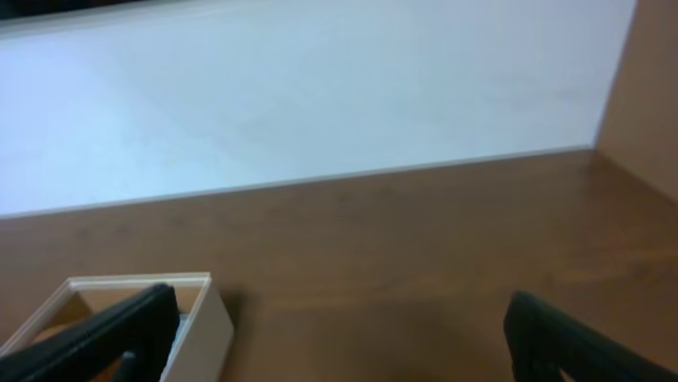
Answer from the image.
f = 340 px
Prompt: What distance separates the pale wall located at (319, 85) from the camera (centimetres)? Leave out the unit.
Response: 64.5

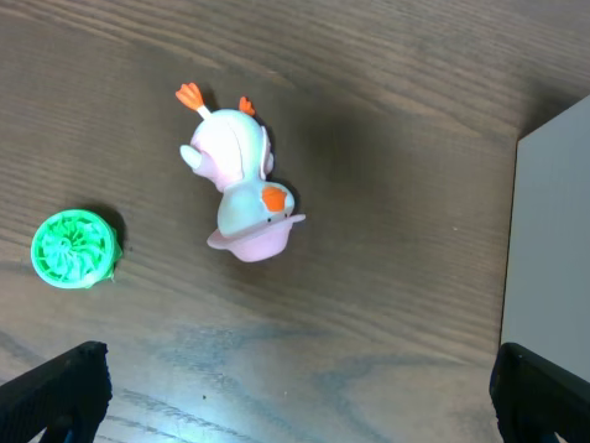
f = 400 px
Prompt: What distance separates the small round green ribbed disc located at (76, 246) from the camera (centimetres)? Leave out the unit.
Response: 25.8

